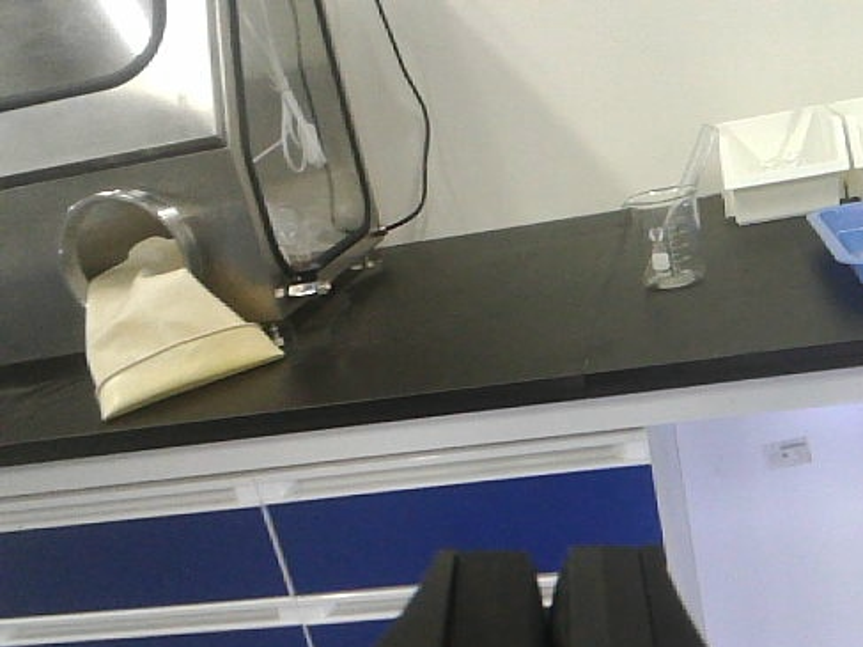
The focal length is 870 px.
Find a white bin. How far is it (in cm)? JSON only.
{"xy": [785, 163], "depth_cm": 122.5}
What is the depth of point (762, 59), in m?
1.327
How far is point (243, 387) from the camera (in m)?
0.915
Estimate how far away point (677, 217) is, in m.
0.923
